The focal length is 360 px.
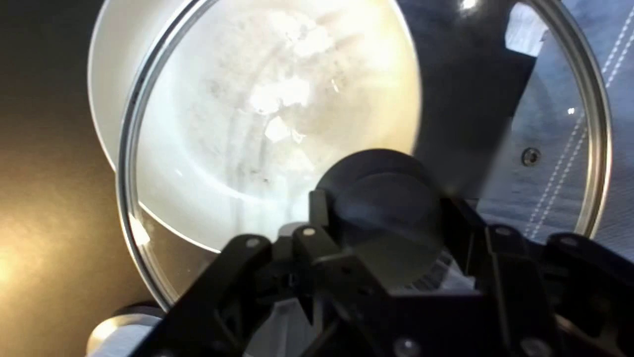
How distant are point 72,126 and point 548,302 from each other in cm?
43.7

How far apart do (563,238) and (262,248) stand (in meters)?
0.098

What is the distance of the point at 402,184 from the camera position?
0.496 ft

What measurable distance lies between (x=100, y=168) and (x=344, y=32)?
0.292 meters

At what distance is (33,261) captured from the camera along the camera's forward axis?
438 mm

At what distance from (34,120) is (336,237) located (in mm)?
393

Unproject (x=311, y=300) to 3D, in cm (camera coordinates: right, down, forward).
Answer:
(-0.2, 3.7, 11.1)

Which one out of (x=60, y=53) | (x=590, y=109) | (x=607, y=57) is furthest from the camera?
(x=60, y=53)

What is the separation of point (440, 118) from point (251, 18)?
19.4cm

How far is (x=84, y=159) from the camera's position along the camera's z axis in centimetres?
39.0

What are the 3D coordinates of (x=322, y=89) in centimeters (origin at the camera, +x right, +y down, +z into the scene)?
(0.4, -8.3, 33.5)

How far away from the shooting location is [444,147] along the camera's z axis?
0.343m

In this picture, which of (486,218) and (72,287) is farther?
(72,287)

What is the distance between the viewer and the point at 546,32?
30.4 cm

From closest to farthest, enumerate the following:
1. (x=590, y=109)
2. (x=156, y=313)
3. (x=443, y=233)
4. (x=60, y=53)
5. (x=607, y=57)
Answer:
(x=443, y=233)
(x=590, y=109)
(x=607, y=57)
(x=60, y=53)
(x=156, y=313)

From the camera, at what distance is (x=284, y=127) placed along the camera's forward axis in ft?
1.124

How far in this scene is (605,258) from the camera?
10.9cm

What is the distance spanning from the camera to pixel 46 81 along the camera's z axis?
36.9 cm

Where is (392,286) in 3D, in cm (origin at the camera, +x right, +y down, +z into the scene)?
(3.2, 4.6, 15.6)

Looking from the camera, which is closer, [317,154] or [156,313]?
[317,154]

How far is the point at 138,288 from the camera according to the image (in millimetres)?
433
